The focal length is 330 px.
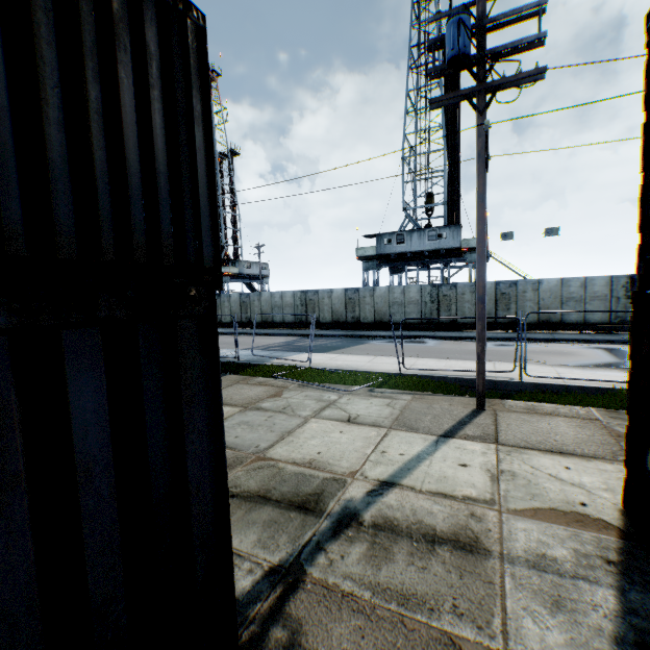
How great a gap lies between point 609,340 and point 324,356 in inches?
601

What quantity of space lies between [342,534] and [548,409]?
638cm

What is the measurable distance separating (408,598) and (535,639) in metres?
1.04

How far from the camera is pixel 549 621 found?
9.53 feet

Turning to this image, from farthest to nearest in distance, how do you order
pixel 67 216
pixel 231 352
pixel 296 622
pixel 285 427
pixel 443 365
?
pixel 231 352 > pixel 443 365 > pixel 285 427 > pixel 296 622 > pixel 67 216

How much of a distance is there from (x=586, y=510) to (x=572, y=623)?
1899mm

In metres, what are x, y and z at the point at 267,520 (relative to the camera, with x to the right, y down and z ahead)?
(-0.75, 2.56, 4.38)

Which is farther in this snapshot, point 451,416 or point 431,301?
point 431,301

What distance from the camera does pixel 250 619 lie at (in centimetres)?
304

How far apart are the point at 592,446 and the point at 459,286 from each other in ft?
61.1

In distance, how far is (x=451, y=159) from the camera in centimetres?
3321

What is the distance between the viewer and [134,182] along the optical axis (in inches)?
119

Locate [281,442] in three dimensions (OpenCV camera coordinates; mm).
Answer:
(-864, 2359, 6712)

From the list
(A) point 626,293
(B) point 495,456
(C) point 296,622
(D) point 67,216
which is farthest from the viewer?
(A) point 626,293

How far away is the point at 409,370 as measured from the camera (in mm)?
12405

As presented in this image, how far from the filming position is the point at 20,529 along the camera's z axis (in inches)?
45.6

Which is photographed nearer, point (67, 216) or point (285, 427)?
point (67, 216)

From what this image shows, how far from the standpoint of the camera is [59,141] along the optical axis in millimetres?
2501

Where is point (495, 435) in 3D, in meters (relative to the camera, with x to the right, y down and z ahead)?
(3.38, 2.20, 6.60)

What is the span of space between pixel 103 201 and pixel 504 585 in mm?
5110

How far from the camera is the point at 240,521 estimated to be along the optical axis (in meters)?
4.38

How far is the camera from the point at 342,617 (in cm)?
303

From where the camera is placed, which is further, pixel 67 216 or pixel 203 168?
pixel 203 168
